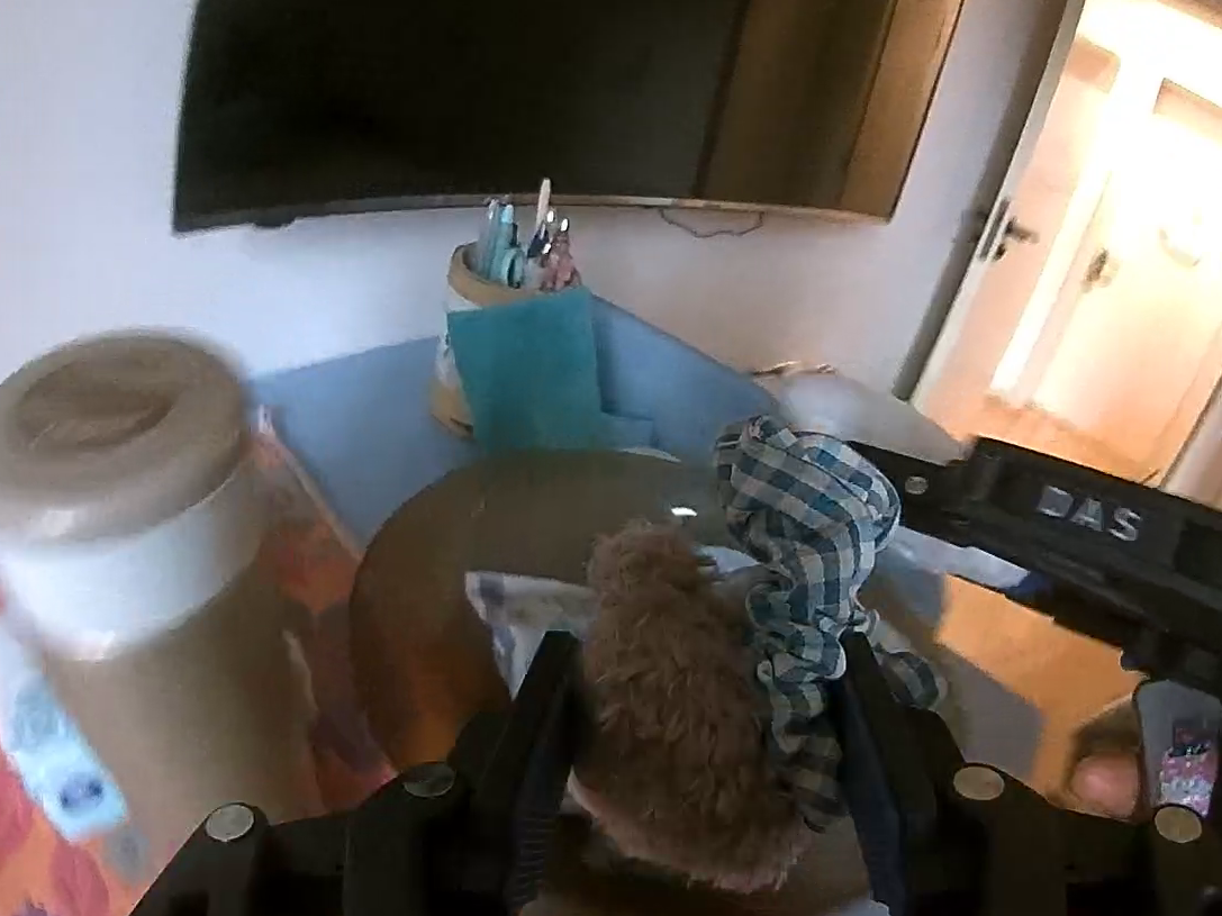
### How wide does the hand have to open to take the brown plush? Tell me briefly.
Around 2.7cm, I'd say.

### What depth would a depth sensor at the camera report for the brown plush? Tell me briefly.
Close to 9.4cm.

